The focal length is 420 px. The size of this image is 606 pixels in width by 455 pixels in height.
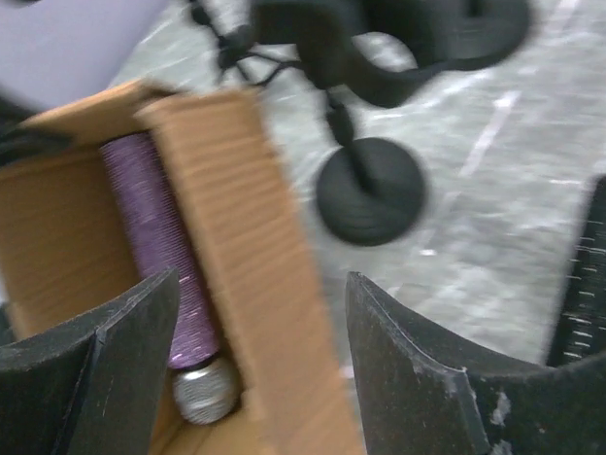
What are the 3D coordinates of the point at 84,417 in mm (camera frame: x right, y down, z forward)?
(-40, 35, 75)

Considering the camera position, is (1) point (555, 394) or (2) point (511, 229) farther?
(2) point (511, 229)

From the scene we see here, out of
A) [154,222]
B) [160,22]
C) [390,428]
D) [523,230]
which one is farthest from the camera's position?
[160,22]

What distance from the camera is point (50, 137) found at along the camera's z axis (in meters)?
0.214

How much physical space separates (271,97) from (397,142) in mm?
165

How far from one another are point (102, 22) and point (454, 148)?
513 millimetres

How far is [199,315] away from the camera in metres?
0.333

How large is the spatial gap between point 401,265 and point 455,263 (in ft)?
0.149

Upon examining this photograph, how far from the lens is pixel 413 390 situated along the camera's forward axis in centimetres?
7.5

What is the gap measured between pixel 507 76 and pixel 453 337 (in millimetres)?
401

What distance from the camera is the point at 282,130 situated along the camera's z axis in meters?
0.477

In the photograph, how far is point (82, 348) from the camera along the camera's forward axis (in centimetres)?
7.7

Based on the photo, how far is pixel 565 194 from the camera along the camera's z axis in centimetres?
36.3

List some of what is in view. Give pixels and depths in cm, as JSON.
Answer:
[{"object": "purple microphone", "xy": [150, 219], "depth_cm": 30.5}]

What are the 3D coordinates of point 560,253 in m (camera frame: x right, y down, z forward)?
(0.207, 0.021, 0.350)

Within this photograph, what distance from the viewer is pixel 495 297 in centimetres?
35.4

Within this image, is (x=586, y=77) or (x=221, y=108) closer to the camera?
(x=221, y=108)

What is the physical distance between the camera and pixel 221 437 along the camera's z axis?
0.330 m
